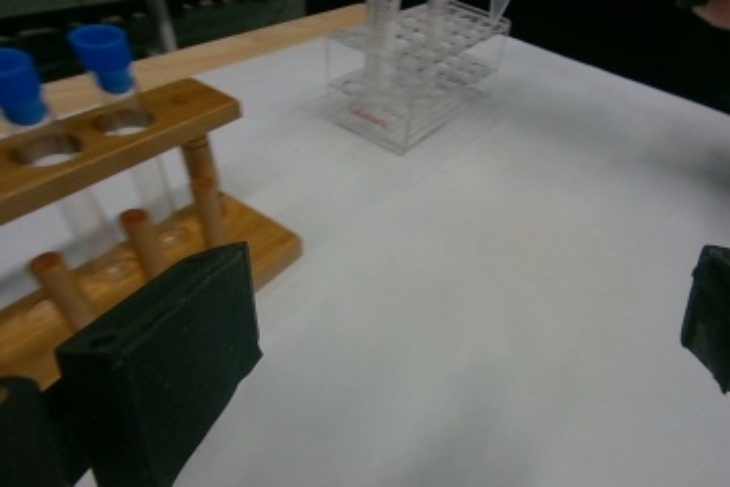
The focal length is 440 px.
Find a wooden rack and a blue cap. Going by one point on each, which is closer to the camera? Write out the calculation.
Wooden rack: at (189, 108), depth ≈ 19.8 cm
Blue cap: at (21, 98), depth ≈ 14.0 cm
Compare the depths: 14.0 < 19.8
Closer: blue cap
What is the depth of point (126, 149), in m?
0.173
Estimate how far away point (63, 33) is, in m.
1.688
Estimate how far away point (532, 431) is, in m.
0.201
